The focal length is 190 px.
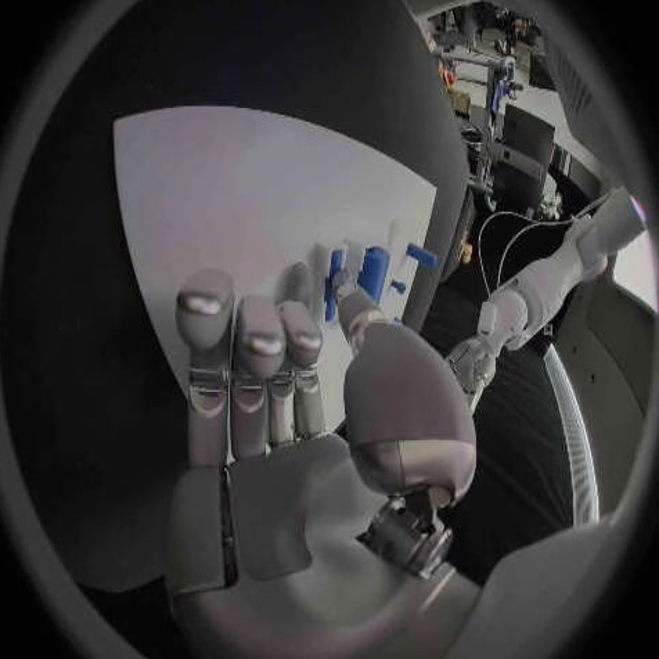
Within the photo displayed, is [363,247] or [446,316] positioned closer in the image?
[363,247]

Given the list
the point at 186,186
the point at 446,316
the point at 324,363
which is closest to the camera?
the point at 186,186

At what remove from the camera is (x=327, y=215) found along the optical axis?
0.407ft

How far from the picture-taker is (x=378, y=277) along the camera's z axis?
6.07 inches

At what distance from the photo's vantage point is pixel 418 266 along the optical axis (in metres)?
0.346

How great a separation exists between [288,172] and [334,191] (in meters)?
0.039

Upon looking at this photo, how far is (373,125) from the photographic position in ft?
0.381

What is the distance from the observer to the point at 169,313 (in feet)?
0.244

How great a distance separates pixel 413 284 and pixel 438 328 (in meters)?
1.797

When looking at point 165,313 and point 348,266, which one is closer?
point 165,313

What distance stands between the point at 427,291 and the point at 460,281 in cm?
269.2

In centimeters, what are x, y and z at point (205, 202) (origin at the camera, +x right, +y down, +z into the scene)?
(-5.7, -4.8, 6.7)

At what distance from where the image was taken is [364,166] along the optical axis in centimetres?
12.7

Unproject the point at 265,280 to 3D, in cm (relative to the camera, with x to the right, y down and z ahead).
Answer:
(-4.0, -2.5, 11.1)

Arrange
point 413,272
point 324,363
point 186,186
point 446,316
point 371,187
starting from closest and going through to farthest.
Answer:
point 186,186, point 371,187, point 324,363, point 413,272, point 446,316

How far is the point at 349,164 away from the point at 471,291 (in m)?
3.162

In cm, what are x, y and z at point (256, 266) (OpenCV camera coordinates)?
(-4.3, -3.0, 10.3)

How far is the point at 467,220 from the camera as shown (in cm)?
117.2

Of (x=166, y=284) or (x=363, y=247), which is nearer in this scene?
(x=166, y=284)

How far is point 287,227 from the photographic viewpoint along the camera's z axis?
10.6cm

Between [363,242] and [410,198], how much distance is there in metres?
0.102

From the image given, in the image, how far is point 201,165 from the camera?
5.8cm

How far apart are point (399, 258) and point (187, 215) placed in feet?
0.787
